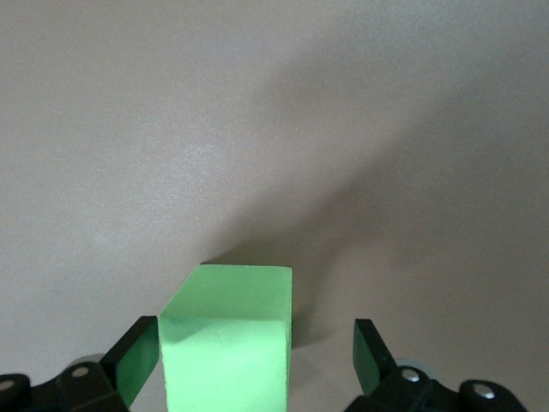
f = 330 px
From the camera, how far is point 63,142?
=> 19.5 cm
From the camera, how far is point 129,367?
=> 12.4 cm
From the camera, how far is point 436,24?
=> 17.3 cm
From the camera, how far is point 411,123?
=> 18.5 cm
